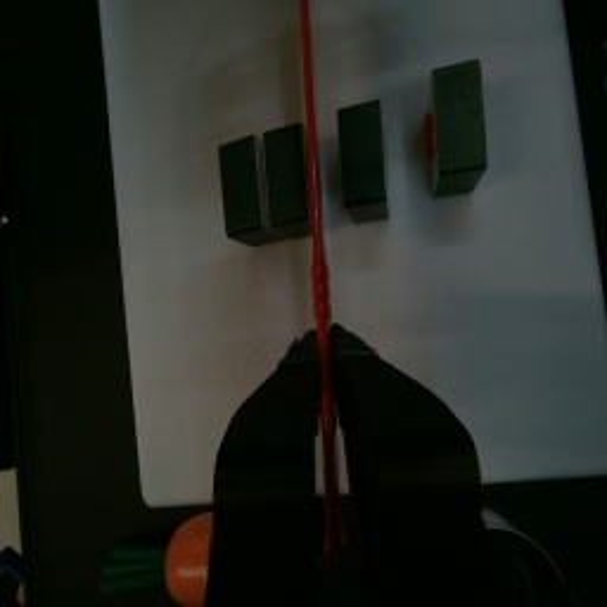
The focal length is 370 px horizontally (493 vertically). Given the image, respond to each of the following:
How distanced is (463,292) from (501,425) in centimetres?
5.7

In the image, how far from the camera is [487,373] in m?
0.201

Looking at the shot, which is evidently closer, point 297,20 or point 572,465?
point 572,465

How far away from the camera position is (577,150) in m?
0.192

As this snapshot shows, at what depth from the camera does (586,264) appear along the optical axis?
7.47 inches

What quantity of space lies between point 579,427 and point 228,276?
20.8cm

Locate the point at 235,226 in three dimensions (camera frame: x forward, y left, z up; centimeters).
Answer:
(19.7, 3.7, 3.1)

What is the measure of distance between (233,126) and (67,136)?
141 mm

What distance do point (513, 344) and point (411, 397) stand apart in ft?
0.459

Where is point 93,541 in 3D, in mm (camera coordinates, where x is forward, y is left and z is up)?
(267, 154, -130)

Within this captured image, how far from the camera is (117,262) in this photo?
267 millimetres

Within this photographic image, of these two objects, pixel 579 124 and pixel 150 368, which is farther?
pixel 150 368

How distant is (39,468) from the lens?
28.3 cm

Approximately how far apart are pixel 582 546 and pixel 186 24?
0.335 metres

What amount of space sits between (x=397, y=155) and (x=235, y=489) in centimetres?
18.5

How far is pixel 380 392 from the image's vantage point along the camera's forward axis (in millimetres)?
90

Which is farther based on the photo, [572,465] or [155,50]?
[155,50]

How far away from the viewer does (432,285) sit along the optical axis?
0.210 m

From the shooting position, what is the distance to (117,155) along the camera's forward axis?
0.883 feet

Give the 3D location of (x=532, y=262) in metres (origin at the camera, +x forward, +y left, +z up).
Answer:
(0.196, -0.121, 0.017)

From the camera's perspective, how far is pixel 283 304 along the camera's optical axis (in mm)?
233
